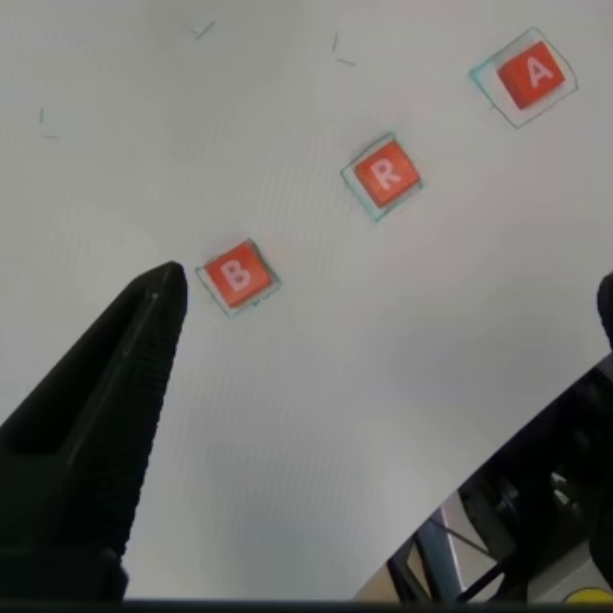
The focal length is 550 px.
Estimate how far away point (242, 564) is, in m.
0.345
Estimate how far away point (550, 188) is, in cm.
36.2
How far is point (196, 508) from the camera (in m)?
0.341
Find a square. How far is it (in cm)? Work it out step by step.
Pixel: (528, 68)
Endpoints: (504, 48), (547, 109)
Size in the image = sqrt((547 - 504)**2 + (109 - 48)**2) = 75 px
Actual size ~ 4.9 cm
Depth = focal length * actual size / size in the image = 550 * 4.9 / 75 = 35.9 cm
